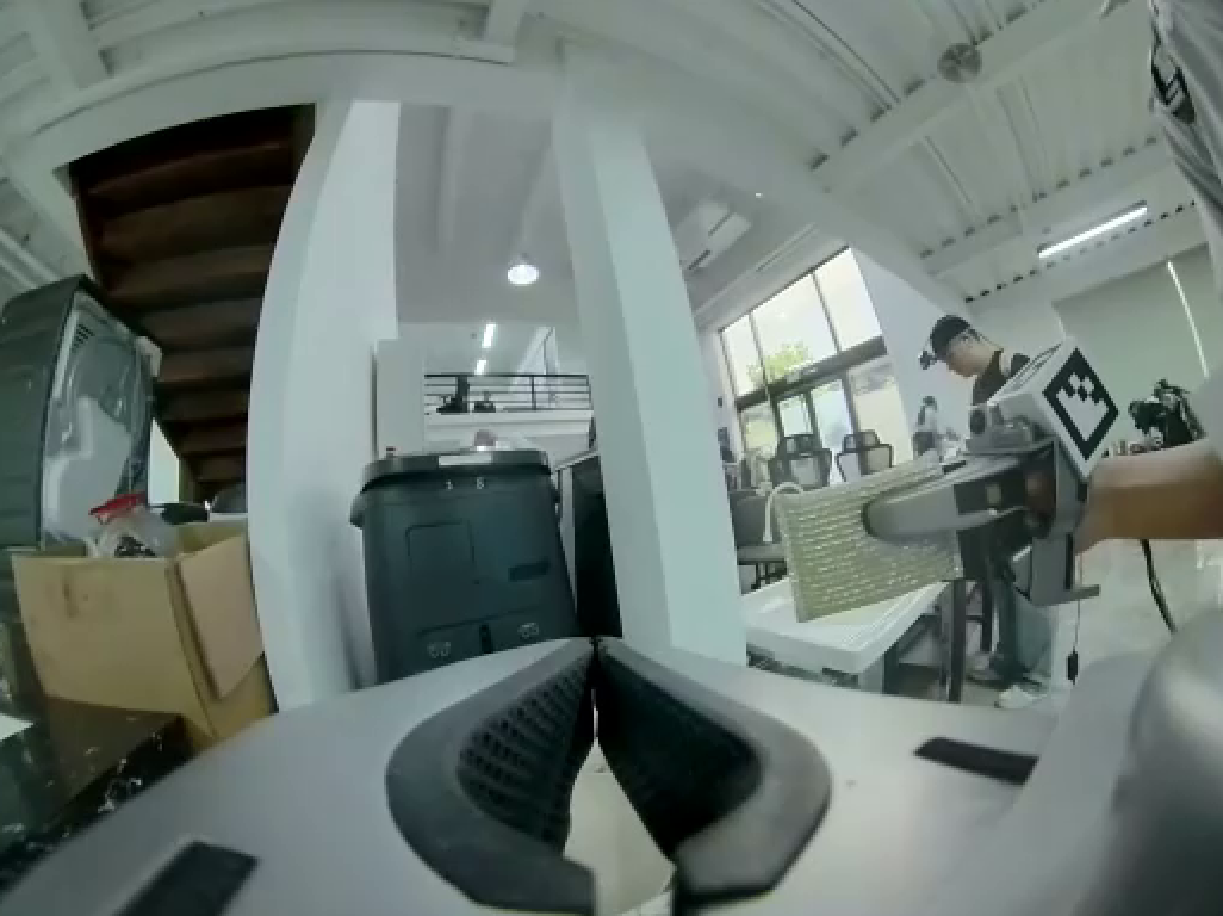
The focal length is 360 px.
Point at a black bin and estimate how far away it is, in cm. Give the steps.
Position in the image: (468, 559)
Opposite edges: (366, 571), (559, 539)
Span in the image = sqrt((559 - 366)**2 + (571 - 539)**2) = 196 px
Actual span ~ 53.5 cm
Depth = focal length * actual span / span in the image = 360 * 53.5 / 196 = 98.3 cm
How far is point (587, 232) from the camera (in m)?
0.971
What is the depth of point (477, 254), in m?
4.112
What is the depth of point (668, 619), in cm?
73.6
